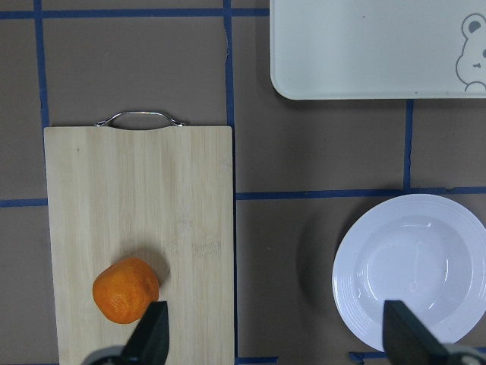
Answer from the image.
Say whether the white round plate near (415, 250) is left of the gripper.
nope

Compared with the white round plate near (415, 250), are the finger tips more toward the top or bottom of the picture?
bottom

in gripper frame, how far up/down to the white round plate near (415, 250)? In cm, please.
7.0cm down

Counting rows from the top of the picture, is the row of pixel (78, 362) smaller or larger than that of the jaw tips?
larger

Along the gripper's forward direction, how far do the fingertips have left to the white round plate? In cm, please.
32.3cm

